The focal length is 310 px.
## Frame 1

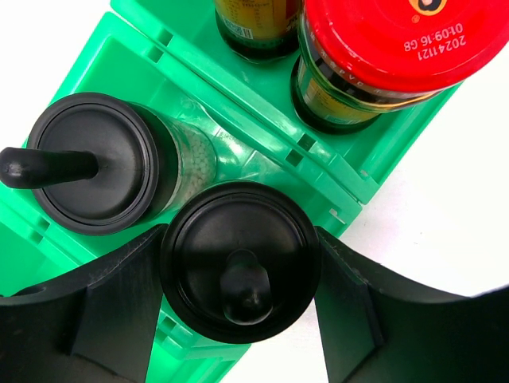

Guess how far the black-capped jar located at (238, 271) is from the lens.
3.6 in.
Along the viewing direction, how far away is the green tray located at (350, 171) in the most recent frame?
6.5 in.
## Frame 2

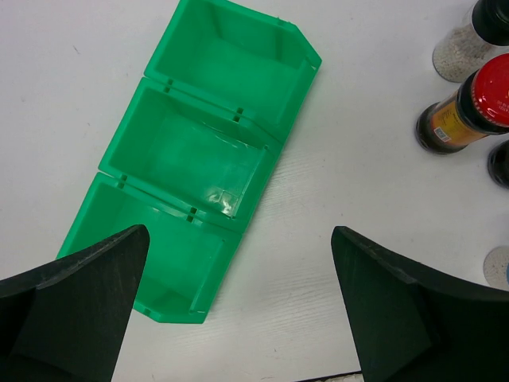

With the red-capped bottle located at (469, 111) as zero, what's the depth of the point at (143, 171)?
5.6 in.
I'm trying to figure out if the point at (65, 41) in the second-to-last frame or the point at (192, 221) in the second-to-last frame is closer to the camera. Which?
The point at (192, 221) in the second-to-last frame.
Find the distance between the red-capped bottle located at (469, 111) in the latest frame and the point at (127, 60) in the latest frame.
16.9 in.
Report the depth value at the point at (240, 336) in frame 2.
15.6 in.
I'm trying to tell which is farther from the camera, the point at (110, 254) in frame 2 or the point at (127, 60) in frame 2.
The point at (127, 60) in frame 2.
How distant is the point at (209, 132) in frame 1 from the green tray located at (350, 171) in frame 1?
4.5 in.
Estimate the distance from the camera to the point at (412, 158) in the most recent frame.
15.6 in.
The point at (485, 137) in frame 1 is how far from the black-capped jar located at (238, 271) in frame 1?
8.7 in.
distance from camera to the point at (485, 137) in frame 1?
8.5 in.
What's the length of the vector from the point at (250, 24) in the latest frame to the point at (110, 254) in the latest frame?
13.5 in.
